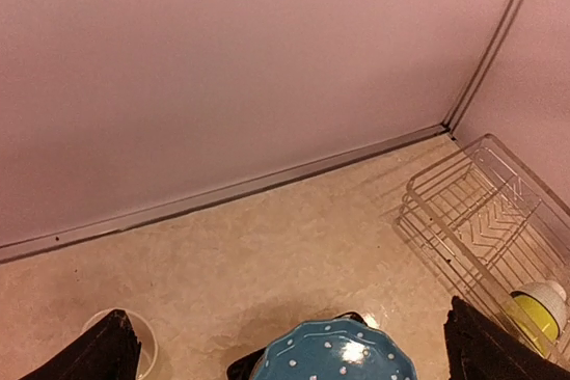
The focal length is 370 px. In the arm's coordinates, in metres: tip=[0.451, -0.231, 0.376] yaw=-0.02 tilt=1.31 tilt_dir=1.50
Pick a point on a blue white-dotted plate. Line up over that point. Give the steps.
Blue white-dotted plate: pixel (332, 358)
Going straight down, the gripper lands: below the picture
Offset right in the picture ≈ 0.111 m
Offset up in the picture ≈ 0.081 m
Picture right, in the arm's axes = (cos(yaw), sin(yaw)) = (cos(-0.02), sin(-0.02)) = (1.000, -0.020)
Picture up, in the arm's axes = (-sin(yaw), cos(yaw)) = (0.020, 1.000)
Move = offset right * picture right + offset up * picture up = 0.111 * (1.000, -0.020) + 0.081 * (0.020, 1.000) = (0.113, 0.079) m
Target = tip + move = (0.451, -0.231) + (0.113, 0.079) = (0.564, -0.152) m
Distance to move = sqrt(0.113^2 + 0.079^2) = 0.138 m
Already lined up (within 0.02 m)? 0.138 >= 0.02, so no
